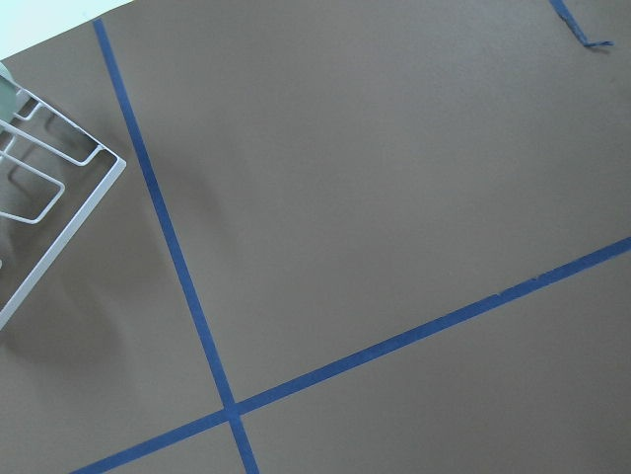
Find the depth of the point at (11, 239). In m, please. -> I'd say 0.42 meters.
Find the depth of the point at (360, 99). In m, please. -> I'd say 0.42 meters.
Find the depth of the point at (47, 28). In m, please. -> I'd say 0.47 meters.
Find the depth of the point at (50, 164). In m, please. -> I'd say 0.43 meters.
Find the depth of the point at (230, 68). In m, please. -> I'd say 0.44 meters.
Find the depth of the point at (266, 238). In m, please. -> I'd say 0.40 meters.
